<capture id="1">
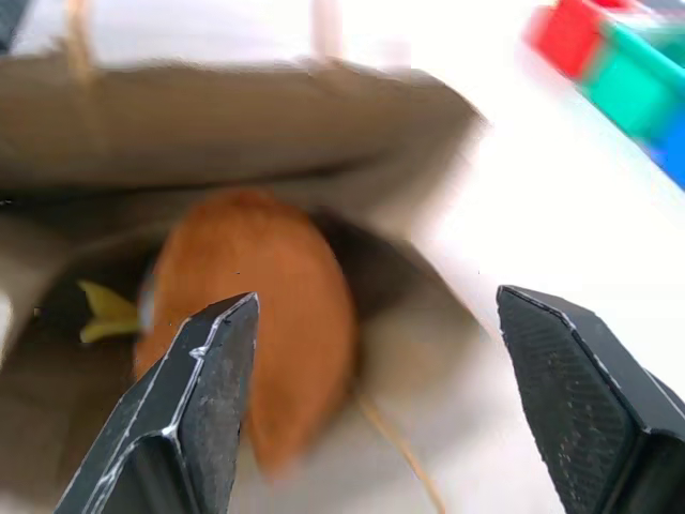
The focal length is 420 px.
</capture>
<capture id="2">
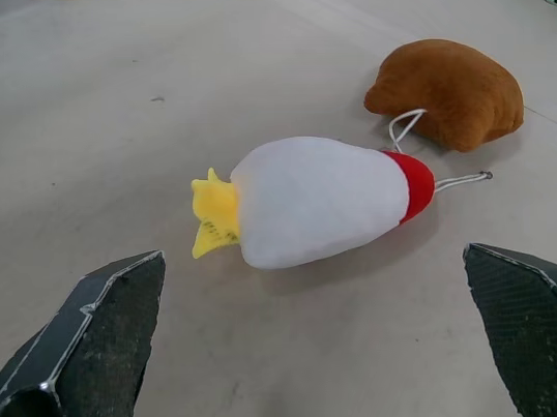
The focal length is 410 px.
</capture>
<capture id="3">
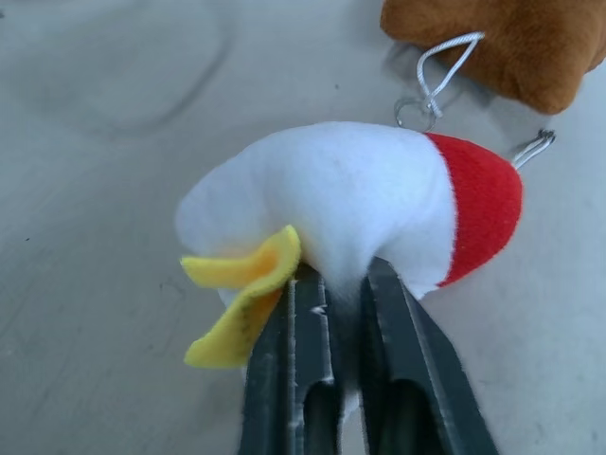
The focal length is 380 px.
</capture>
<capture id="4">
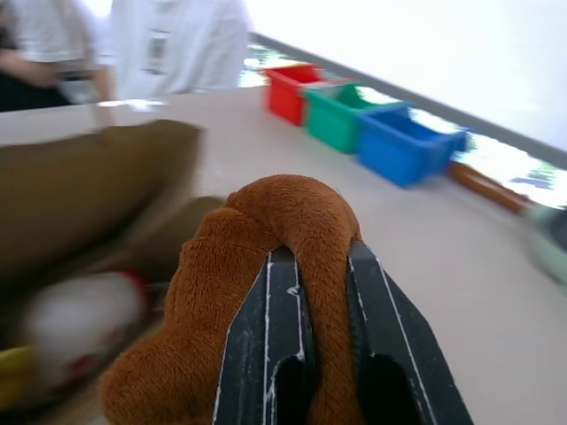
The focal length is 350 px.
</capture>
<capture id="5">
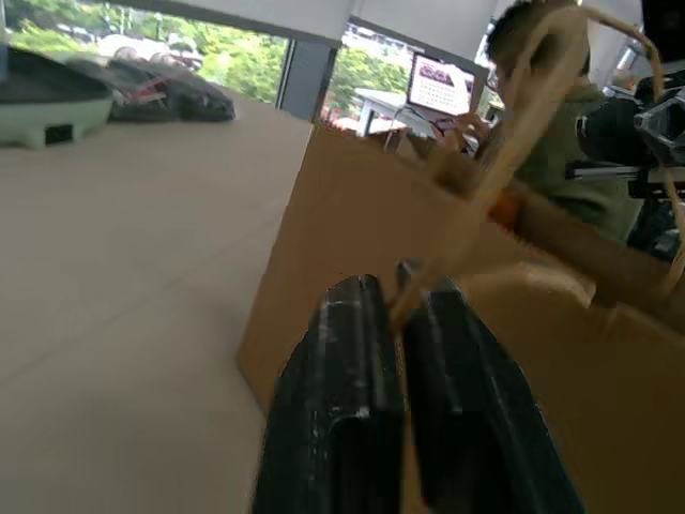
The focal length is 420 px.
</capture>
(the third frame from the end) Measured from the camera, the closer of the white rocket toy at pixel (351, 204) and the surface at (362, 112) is the white rocket toy at pixel (351, 204).
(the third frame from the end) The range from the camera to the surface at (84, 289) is 106 mm.
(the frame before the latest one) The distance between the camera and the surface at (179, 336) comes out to 95 mm.
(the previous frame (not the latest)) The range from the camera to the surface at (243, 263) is 111 mm.
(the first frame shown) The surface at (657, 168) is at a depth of 388 mm.
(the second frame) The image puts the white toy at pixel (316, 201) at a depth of 163 mm.
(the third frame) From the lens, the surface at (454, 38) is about 156 mm away.
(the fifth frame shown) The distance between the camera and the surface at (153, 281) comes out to 277 mm.
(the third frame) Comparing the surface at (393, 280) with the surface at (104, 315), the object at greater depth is the surface at (104, 315).
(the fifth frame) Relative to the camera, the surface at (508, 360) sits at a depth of 66 mm.
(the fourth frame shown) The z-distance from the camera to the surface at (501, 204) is 482 mm.
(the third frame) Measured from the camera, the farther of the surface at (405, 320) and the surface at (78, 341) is the surface at (78, 341).
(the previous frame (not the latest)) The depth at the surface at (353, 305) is 68 mm.
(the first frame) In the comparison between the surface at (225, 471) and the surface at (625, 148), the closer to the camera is the surface at (225, 471).
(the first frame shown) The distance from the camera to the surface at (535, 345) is 82 mm.
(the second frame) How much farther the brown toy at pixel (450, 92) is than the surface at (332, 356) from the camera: 64 mm.
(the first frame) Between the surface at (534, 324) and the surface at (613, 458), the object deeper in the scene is the surface at (534, 324).
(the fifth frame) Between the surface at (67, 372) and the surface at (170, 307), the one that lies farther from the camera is the surface at (170, 307).
